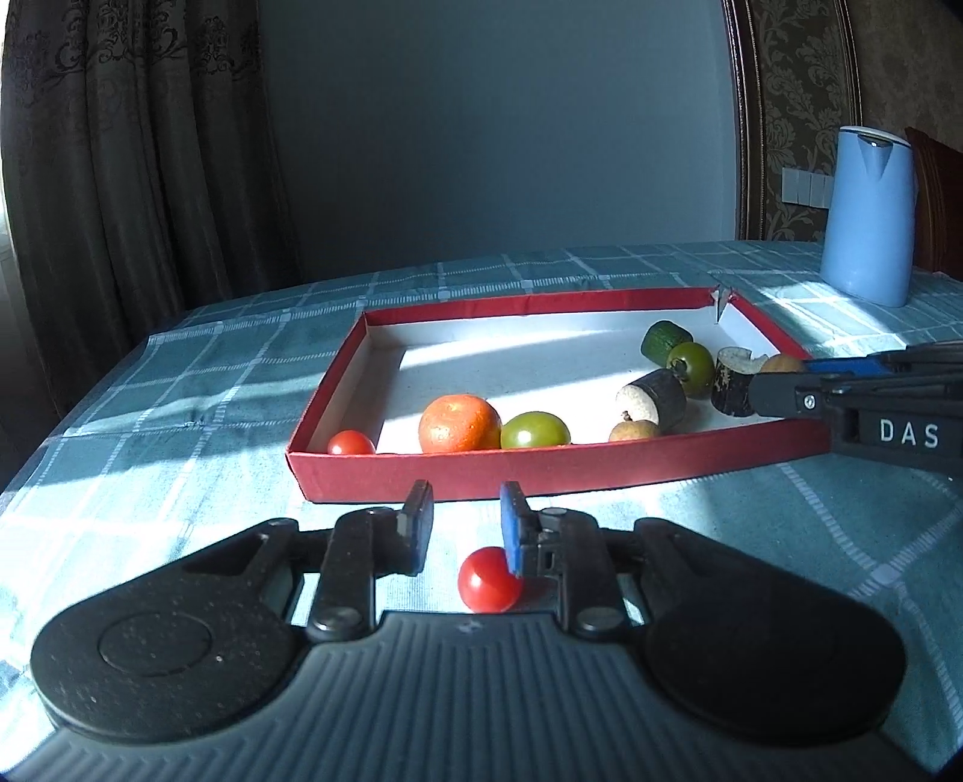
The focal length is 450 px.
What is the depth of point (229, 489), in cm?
23.4
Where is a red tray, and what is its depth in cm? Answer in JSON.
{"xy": [560, 354], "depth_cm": 33.5}
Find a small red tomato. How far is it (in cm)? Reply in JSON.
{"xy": [486, 584], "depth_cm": 15.1}
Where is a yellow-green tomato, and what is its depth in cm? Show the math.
Pixel: (529, 430)
Endpoints: (501, 430), (567, 427)
Size in pixels = sqrt((567 - 501)**2 + (430 - 427)**2) = 66 px
Physical size ~ 3.2 cm
Depth = focal length * physical size / size in pixels = 450 * 3.2 / 66 = 21.8 cm
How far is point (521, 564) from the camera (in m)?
0.102
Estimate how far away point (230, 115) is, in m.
0.892
